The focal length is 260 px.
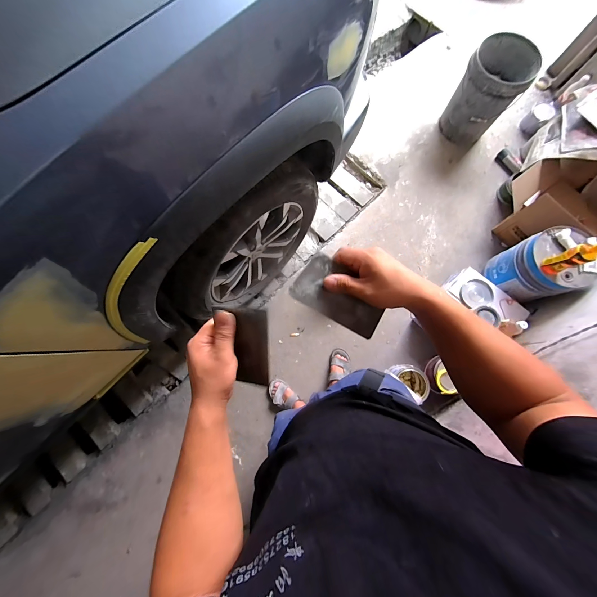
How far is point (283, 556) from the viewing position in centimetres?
20.6

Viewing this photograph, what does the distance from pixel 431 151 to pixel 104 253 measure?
1.813 metres

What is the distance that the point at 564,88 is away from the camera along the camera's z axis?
5.131 feet

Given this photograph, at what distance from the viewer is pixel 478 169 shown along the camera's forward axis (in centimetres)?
154.4

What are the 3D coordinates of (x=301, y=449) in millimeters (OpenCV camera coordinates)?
(4, 188, 321)

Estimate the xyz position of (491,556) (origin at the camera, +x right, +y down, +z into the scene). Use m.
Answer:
(0.117, 0.156, 0.156)

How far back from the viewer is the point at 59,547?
1.188 m

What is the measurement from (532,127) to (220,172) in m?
2.042

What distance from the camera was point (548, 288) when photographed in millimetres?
1086

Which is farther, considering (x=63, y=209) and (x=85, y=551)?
(x=85, y=551)

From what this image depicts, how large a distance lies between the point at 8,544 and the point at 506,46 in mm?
3416

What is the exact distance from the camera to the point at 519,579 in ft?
0.472

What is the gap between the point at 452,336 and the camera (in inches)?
12.77

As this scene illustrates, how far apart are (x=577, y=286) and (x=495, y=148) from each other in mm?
1000

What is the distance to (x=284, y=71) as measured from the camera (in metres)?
0.877

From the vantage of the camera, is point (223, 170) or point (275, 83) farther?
point (275, 83)

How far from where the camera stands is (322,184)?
1.529 m

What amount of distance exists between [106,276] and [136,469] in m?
1.227

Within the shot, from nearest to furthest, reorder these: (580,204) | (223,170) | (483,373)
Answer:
1. (483,373)
2. (223,170)
3. (580,204)

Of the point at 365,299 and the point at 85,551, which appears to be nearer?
the point at 365,299

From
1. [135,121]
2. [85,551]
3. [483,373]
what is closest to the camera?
[483,373]

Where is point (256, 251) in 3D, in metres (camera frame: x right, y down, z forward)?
(-0.176, -0.197, 1.080)

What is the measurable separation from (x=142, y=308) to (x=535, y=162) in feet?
5.938
